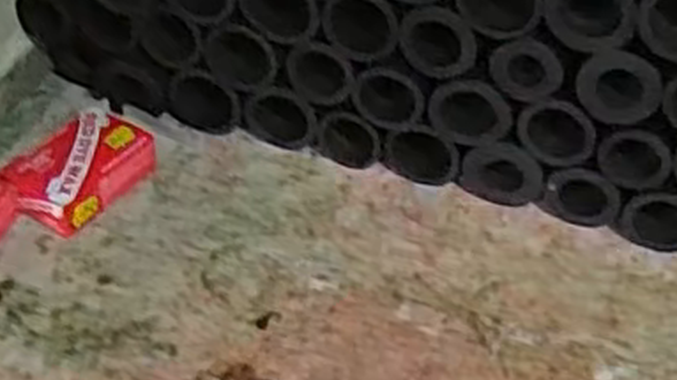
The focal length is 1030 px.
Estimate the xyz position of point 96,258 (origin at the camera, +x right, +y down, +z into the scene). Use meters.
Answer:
(-0.157, 0.045, 0.676)

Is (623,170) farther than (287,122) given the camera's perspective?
No

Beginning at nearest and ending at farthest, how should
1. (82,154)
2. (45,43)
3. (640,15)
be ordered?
(640,15), (82,154), (45,43)

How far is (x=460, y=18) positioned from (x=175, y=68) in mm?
224

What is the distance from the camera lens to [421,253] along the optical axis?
684 mm

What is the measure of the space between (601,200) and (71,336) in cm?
35.0

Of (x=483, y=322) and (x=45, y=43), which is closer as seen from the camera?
(x=483, y=322)

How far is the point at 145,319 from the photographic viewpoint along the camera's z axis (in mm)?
637

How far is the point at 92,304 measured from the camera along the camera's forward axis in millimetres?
644

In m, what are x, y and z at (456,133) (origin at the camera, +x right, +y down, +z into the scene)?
(0.080, -0.038, 0.696)

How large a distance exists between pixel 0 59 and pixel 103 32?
0.261ft

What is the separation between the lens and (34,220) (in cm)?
70.0

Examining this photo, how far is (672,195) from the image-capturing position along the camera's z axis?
659 millimetres

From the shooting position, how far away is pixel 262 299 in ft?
2.13

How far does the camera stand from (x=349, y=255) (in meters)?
0.68

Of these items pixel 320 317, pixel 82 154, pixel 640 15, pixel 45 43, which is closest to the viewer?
pixel 640 15

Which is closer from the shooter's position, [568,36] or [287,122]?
[568,36]

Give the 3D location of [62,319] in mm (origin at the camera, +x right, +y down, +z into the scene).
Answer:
(-169, 79, 638)

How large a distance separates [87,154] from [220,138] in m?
0.10

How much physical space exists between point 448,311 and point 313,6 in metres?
0.21

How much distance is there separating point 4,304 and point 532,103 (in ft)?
1.17

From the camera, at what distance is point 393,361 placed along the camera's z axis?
2.023ft

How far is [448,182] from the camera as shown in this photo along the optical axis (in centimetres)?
73.5
